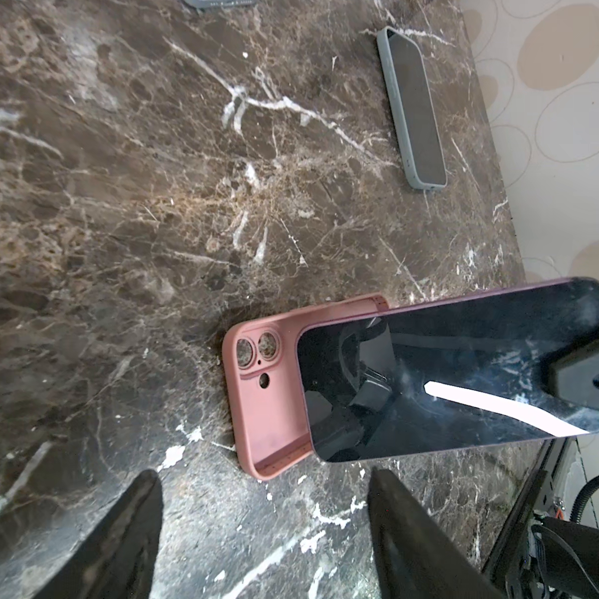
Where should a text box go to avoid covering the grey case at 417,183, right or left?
left
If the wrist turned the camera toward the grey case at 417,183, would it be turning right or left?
right
